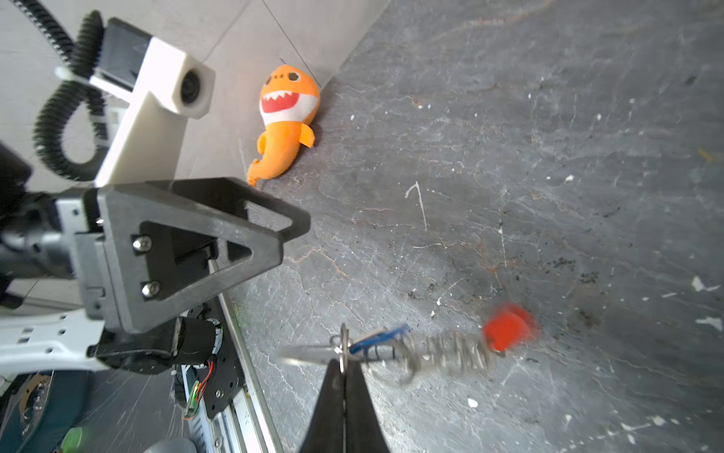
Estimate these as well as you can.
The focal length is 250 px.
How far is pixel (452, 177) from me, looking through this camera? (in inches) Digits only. 12.4
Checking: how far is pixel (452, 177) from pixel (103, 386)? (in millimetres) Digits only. 793
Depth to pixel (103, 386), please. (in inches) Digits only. 21.5
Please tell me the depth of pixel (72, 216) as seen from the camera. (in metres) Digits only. 0.122
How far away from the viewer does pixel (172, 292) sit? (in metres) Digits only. 0.137
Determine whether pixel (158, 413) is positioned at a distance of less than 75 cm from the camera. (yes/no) Yes.
